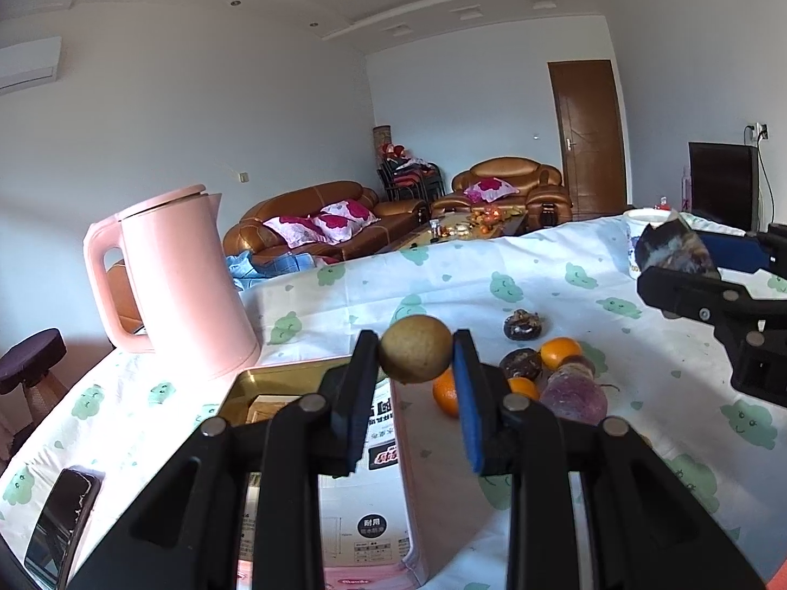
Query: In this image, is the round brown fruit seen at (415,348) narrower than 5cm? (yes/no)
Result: yes
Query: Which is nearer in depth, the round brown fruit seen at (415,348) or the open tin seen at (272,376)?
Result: round brown fruit
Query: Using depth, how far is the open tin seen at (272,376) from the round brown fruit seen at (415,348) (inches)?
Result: 9.4
